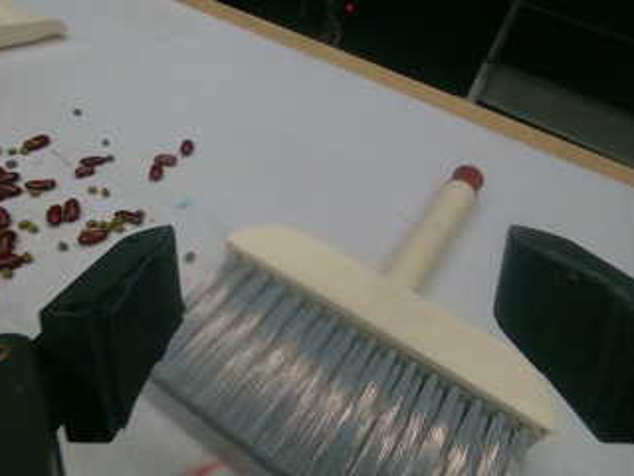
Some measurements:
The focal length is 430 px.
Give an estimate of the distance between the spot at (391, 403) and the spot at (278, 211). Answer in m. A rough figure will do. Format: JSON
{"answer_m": 0.14}
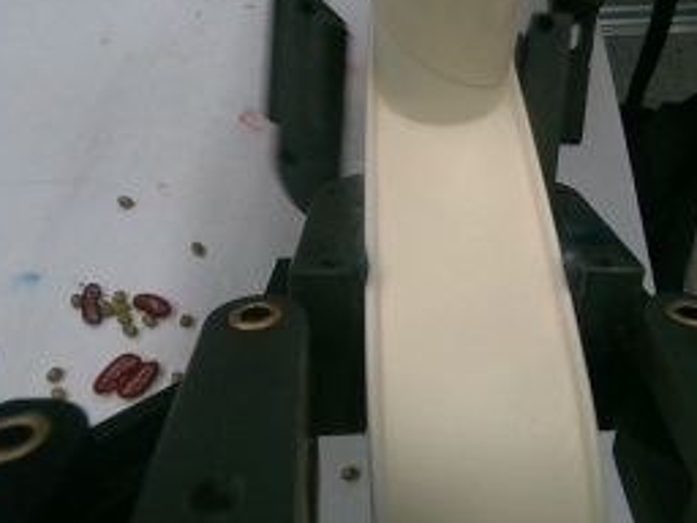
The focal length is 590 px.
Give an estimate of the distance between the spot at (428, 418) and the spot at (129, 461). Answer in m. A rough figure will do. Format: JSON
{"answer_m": 0.03}
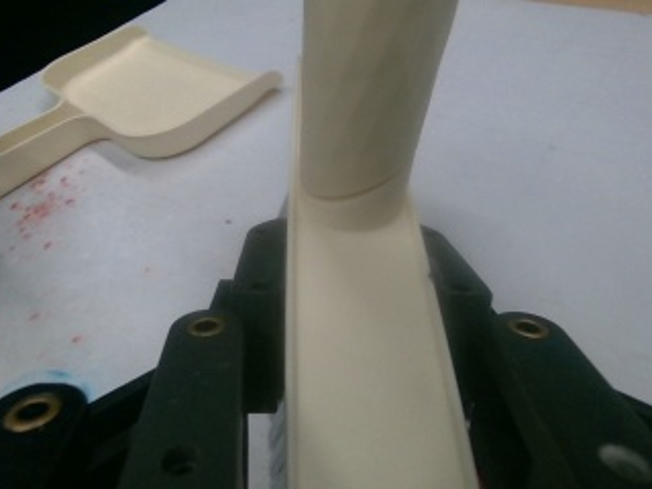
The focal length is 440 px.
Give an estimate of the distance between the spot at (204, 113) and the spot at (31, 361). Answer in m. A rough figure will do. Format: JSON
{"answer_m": 0.15}
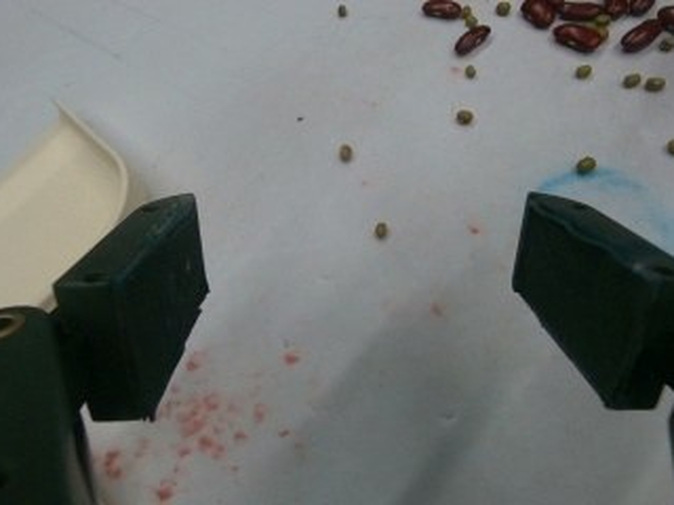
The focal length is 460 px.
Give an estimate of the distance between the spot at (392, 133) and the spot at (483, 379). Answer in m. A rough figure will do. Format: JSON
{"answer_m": 0.09}
